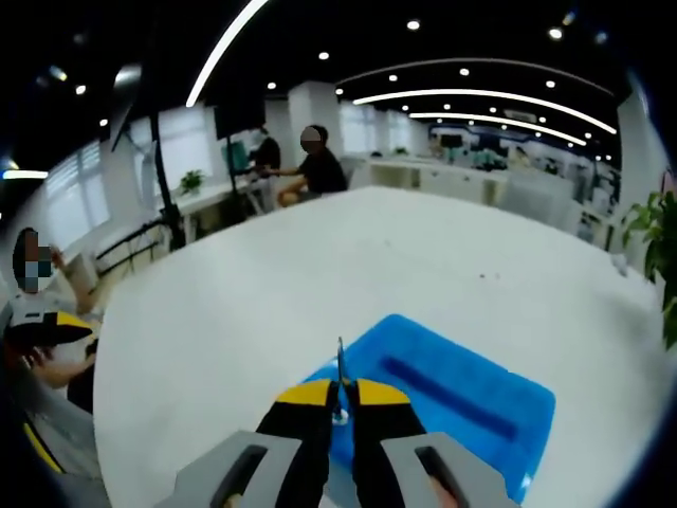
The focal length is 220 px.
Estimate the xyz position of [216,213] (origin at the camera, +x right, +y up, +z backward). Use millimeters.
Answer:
(-1404, 630, -2173)

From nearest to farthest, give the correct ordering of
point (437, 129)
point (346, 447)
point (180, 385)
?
1. point (346, 447)
2. point (180, 385)
3. point (437, 129)

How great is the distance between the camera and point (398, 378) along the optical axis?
18.6cm

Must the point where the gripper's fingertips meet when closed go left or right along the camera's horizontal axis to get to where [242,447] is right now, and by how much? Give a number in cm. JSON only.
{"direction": "left", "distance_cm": 3.3}

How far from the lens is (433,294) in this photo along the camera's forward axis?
0.973 feet

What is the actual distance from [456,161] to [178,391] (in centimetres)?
486.8

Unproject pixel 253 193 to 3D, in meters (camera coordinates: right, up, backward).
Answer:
(-0.825, 0.712, -1.890)

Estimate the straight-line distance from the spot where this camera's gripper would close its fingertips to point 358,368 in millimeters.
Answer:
59

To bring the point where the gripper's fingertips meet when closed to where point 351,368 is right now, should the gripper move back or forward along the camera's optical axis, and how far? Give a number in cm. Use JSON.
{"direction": "forward", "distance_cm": 4.5}

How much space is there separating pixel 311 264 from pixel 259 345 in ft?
0.628

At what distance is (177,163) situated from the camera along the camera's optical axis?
2549 millimetres

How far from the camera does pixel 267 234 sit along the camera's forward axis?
21.88 inches

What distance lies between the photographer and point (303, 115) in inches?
107.90

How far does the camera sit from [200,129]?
2.563m

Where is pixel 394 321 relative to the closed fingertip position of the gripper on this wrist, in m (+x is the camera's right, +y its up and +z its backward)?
(0.041, 0.018, -0.060)

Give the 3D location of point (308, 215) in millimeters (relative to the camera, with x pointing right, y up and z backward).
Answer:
(-104, 168, -675)

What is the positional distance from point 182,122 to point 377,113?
3967 millimetres

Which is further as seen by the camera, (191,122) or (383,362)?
(191,122)

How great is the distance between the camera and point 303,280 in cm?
34.9

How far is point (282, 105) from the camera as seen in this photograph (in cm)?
303.3

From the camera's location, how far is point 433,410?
15.3 cm

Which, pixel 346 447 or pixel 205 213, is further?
pixel 205 213

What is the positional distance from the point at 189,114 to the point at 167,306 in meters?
3.914

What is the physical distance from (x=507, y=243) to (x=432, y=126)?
5.678 m

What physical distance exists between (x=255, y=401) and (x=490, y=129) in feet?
18.053

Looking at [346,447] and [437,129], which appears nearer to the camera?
[346,447]

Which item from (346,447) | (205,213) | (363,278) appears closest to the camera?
(346,447)
